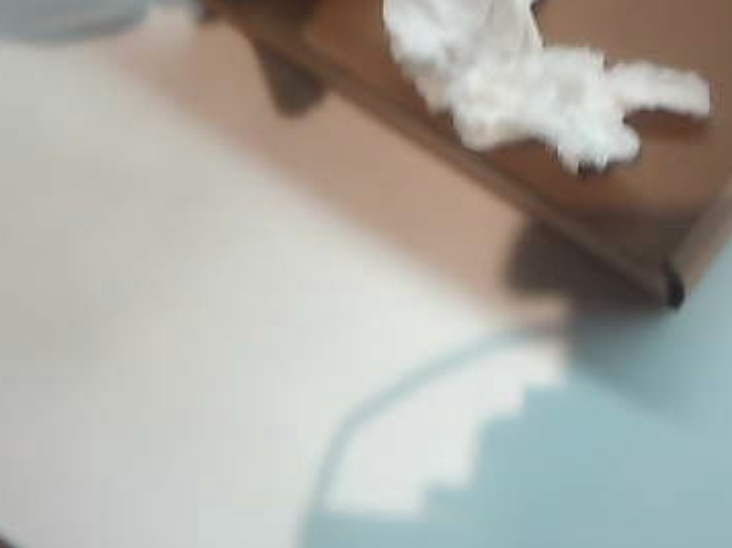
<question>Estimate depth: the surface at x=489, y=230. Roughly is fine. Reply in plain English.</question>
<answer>The estimated depth of the surface at x=489, y=230 from the camera is 0.30 m.</answer>
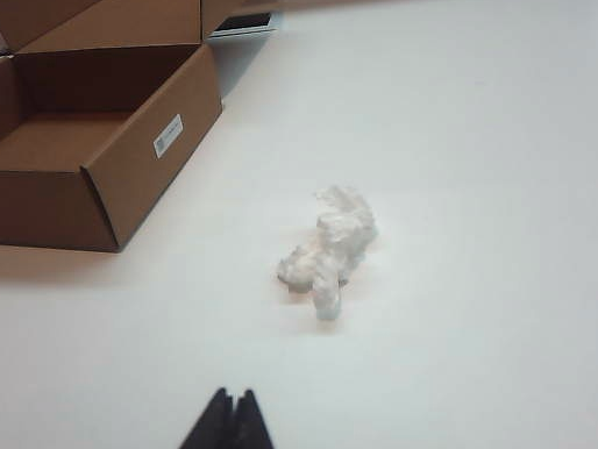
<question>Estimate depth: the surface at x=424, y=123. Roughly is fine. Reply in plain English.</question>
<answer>The estimated depth of the surface at x=424, y=123 from the camera is 0.40 m.</answer>
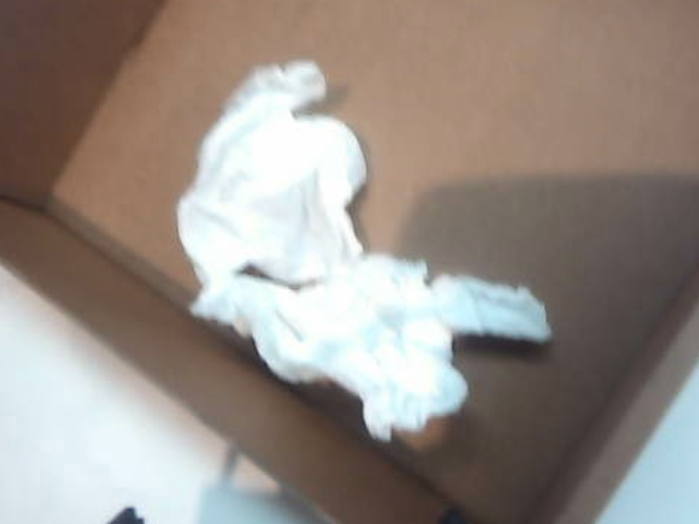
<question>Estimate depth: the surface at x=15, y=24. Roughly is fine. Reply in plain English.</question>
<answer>The estimated depth of the surface at x=15, y=24 from the camera is 0.20 m.</answer>
